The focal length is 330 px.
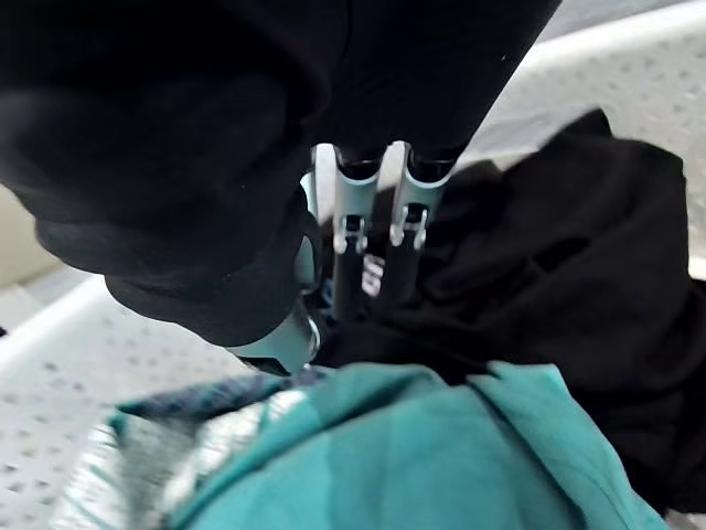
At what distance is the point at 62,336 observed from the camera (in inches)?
6.28

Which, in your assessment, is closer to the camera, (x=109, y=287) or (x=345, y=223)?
(x=109, y=287)

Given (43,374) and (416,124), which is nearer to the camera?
(416,124)

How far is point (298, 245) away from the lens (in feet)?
0.225

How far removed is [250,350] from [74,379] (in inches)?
5.71

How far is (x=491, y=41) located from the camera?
5.4cm

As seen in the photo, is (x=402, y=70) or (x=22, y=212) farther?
(x=22, y=212)

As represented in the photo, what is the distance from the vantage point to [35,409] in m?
0.152

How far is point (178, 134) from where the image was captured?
3.8cm

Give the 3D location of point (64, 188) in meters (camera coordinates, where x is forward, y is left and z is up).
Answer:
(0.037, 0.031, 0.010)

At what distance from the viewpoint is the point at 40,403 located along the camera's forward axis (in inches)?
6.04

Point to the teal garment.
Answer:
(441, 453)

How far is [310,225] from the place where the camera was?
0.075 metres

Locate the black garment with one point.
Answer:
(573,253)

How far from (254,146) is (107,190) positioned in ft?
0.062

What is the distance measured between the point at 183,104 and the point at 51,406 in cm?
18.8

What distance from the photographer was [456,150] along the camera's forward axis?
0.084 meters

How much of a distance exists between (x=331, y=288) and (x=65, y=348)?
0.435 feet

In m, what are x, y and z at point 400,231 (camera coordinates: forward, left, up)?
(0.115, -0.020, 0.016)
